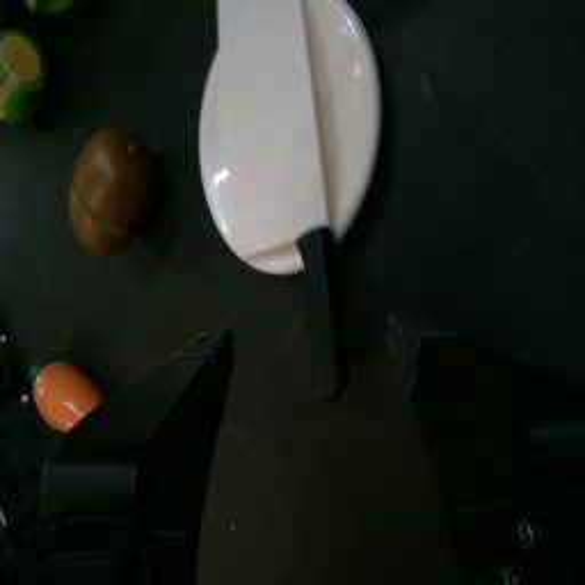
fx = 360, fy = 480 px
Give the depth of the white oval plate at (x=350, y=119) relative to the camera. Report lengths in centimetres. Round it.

16 centimetres.

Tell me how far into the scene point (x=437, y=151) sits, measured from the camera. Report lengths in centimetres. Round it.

15 centimetres.

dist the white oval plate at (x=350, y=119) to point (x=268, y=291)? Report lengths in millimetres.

79 millimetres.

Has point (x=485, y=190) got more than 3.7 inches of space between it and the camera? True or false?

True.

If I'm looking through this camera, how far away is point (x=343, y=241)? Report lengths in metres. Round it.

0.17 metres.

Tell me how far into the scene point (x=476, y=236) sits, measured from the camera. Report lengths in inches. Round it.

6 inches.

